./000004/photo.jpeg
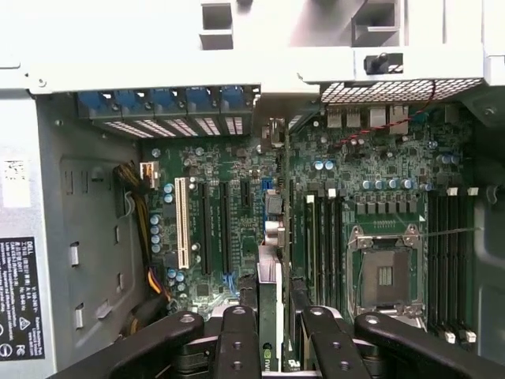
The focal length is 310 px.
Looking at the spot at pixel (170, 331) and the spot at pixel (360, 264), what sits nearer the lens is the spot at pixel (170, 331).
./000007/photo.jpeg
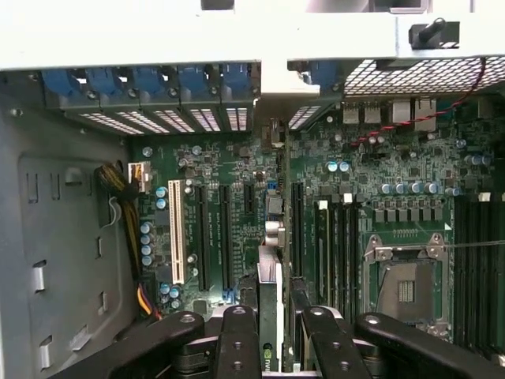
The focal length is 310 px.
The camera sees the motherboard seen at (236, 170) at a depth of twenty-seven centimetres.
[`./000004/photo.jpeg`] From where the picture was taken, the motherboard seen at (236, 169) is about thirty centimetres away.
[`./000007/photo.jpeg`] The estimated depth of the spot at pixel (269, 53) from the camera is eleven centimetres.
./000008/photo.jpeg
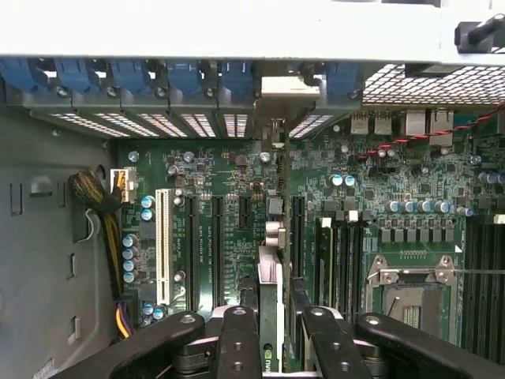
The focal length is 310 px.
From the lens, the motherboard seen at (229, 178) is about twenty-four centimetres away.
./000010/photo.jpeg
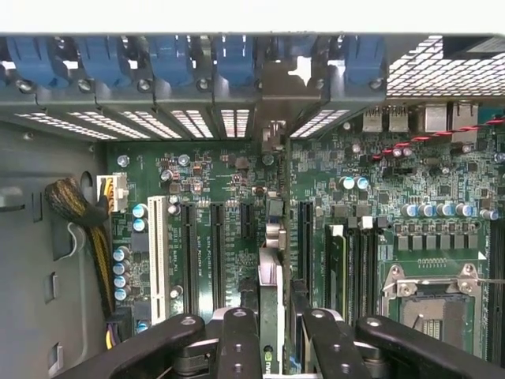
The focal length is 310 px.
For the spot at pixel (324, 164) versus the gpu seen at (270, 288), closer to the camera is the gpu seen at (270, 288).
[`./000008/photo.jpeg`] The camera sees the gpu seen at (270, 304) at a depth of thirteen centimetres.
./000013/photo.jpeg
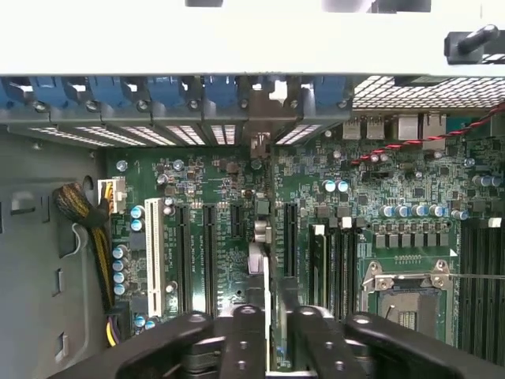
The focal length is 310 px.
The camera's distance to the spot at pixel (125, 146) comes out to twenty-two centimetres.
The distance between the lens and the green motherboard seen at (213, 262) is twenty-four centimetres.
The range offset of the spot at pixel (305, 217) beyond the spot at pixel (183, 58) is sixteen centimetres.
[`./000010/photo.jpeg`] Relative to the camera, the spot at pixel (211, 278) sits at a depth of twenty-two centimetres.
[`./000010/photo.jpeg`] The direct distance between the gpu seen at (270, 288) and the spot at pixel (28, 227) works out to twelve centimetres.
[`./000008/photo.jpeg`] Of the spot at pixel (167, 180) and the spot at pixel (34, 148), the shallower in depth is the spot at pixel (34, 148).
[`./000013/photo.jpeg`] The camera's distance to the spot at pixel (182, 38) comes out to eight centimetres.
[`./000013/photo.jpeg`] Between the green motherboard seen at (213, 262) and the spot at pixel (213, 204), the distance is four centimetres.
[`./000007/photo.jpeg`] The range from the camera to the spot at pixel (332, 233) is twenty-seven centimetres.
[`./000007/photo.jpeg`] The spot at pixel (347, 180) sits twenty-seven centimetres from the camera.
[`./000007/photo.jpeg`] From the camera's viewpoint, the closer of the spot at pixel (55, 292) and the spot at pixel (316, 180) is the spot at pixel (55, 292).
